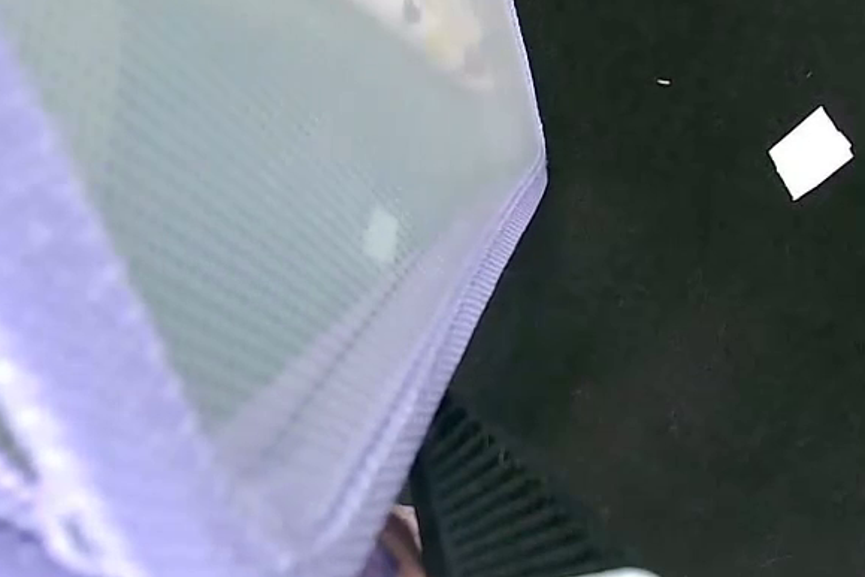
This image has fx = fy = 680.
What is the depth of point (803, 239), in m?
0.246
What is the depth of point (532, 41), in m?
0.228
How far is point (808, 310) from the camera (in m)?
0.253
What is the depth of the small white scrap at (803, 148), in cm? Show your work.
Physical size ≈ 2.2 cm
Edge pixels: (790, 131), (827, 178)
Size in the image = sqrt((827 - 790)^2 + (178 - 131)^2) = 60 px
Distance from the camera = focal length * physical size / size in the image = 680 * 2.2 / 60 = 24.9 cm
